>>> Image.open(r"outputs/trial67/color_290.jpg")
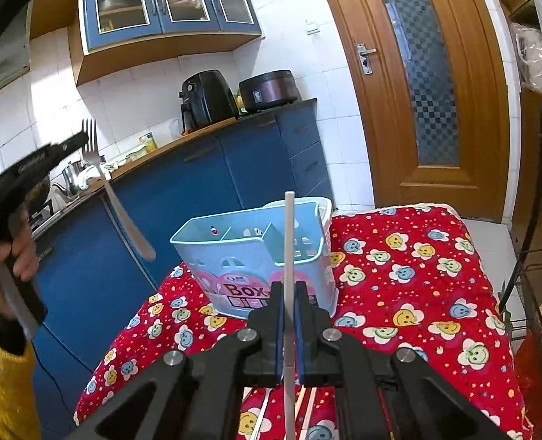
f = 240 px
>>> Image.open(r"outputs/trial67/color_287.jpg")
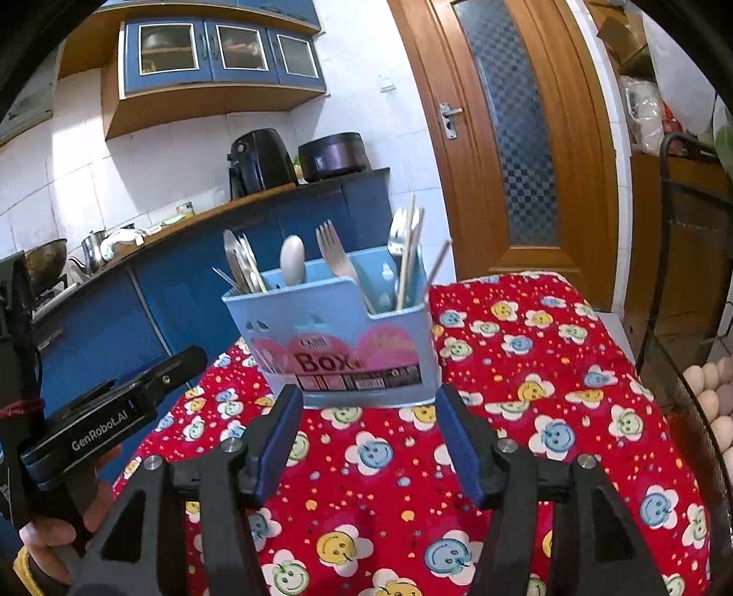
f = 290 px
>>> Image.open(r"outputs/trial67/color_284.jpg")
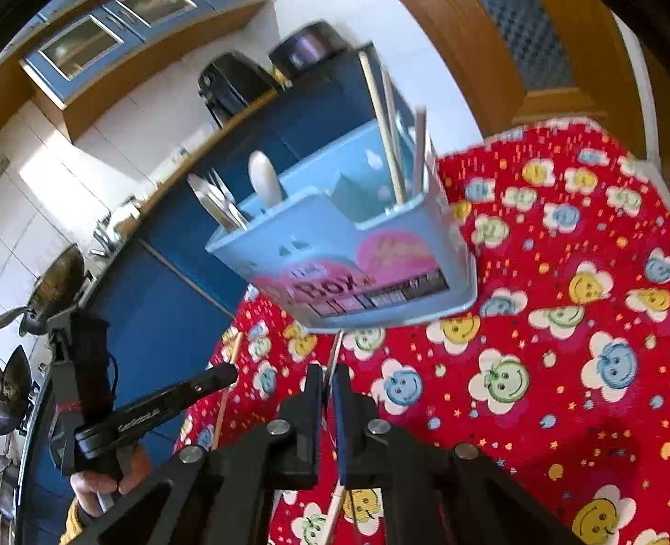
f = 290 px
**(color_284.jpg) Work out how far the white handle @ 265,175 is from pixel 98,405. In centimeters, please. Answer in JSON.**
{"result_cm": 23.0}

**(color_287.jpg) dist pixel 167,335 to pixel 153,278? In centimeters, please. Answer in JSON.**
{"result_cm": 13.7}

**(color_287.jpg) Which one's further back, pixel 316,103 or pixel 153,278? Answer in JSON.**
{"result": "pixel 316,103"}

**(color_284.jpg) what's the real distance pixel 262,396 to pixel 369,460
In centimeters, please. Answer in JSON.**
{"result_cm": 23.1}

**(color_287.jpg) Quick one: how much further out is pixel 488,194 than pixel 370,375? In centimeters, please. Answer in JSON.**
{"result_cm": 93.5}

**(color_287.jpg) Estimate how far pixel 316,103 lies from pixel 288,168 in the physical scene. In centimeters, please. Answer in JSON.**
{"result_cm": 65.5}

